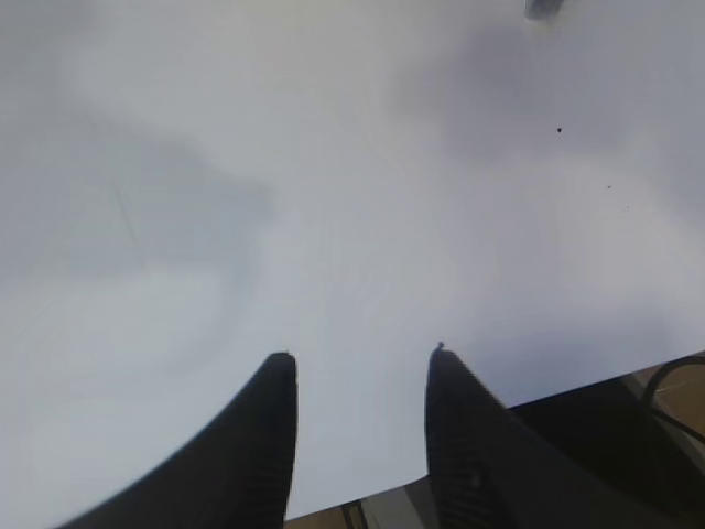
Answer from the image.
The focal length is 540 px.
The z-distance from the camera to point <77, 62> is 0.257 m.
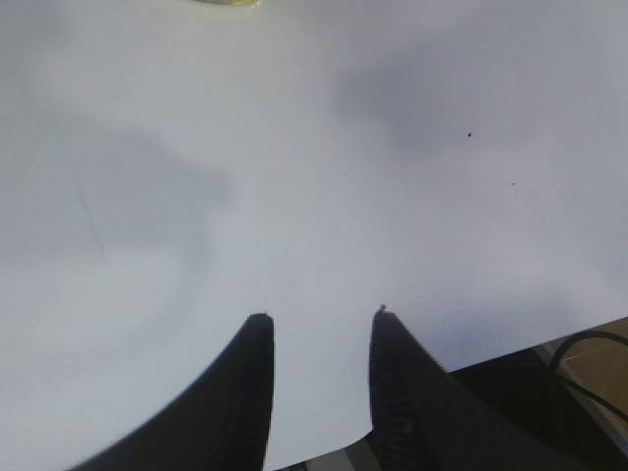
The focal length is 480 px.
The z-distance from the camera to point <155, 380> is 0.276 m.
